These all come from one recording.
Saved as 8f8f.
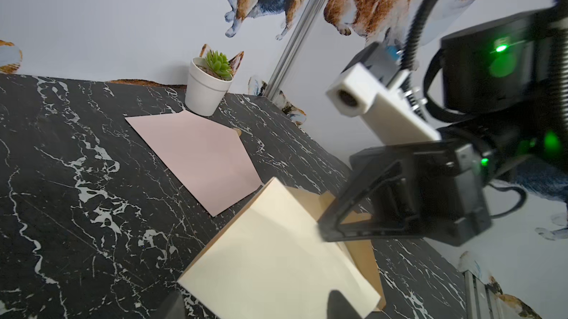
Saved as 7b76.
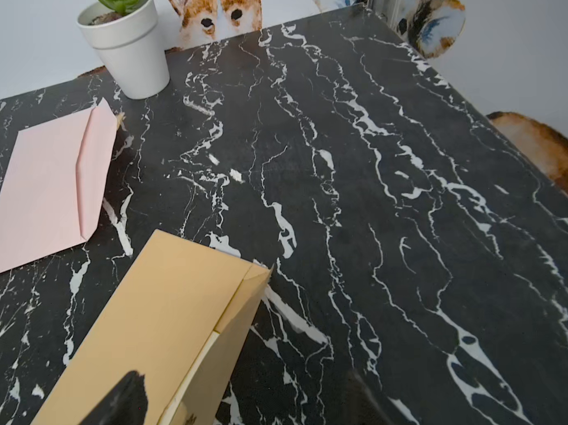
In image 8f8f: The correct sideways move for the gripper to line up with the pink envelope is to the left.
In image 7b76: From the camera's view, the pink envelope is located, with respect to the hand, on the left.
